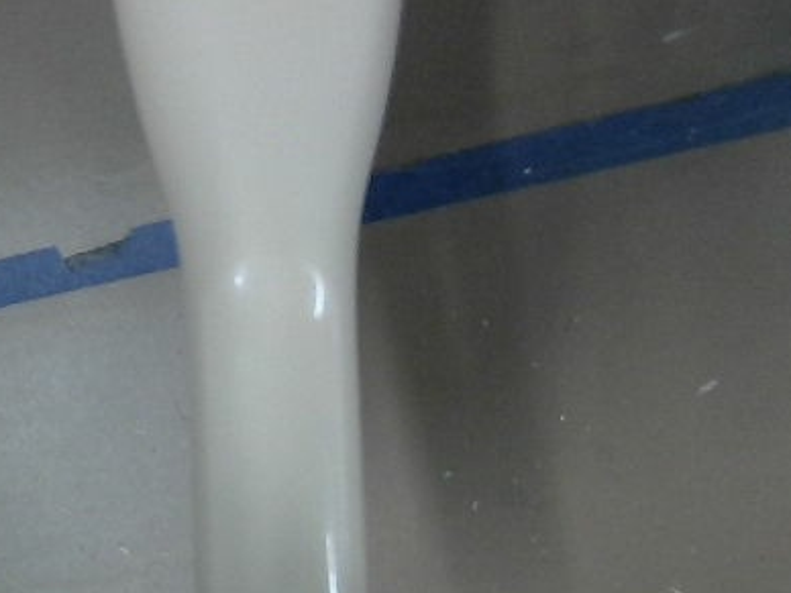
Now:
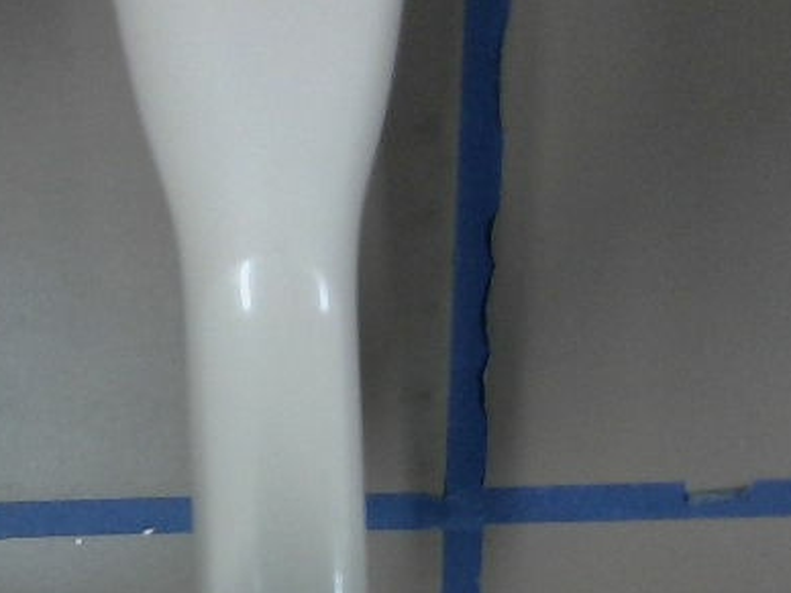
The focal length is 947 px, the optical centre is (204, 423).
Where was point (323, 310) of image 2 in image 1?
moved
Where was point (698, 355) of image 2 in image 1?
[8, 85]
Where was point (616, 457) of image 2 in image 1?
out of view
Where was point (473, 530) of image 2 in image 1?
out of view
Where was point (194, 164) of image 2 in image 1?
moved
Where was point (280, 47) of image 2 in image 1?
moved
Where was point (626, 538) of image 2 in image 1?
[20, 327]
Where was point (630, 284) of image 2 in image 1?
out of view
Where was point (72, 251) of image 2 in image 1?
out of view
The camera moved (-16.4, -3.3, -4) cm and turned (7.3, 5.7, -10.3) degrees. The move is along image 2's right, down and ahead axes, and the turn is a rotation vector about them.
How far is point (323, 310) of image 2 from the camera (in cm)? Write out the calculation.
In image 1: it moved, so can't triangulate
Depth ≈ 12.0 cm
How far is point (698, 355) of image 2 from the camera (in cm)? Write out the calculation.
In image 1: (8, 85)
Lens distortion: small
Without the rotation = (8, 85) rotated by (-7.3, -5.7, 10.3) degrees = (-30, 172)
Shift in x = -30 − 698 = -728 px
Pixels from centre = -30 − 204 = -234 px
Depth = (focal length × move right − pixels from centre × move ahead) / shift = (947 × (-16.4) − (-234) × (-4)) / (-728) = (-15530.8 − 936) / (-728) = -16466.8 / (-728) = 22.6 cm
